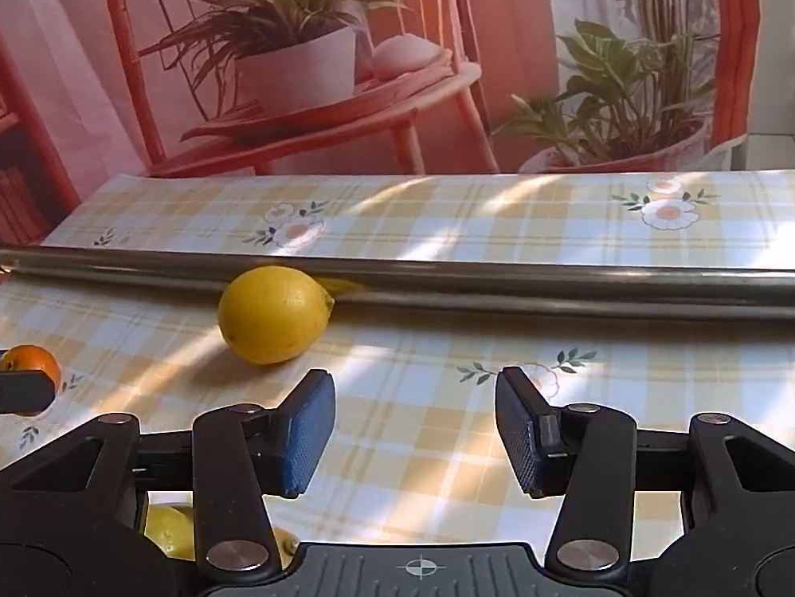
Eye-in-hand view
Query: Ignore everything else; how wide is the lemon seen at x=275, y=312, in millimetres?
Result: 58 millimetres
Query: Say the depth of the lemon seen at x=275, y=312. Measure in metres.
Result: 0.308 metres
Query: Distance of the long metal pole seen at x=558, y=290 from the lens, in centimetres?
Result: 30.1 centimetres
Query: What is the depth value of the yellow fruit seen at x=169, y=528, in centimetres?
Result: 20.7 centimetres
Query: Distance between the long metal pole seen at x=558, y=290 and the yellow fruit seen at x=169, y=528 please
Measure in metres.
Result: 0.218 metres
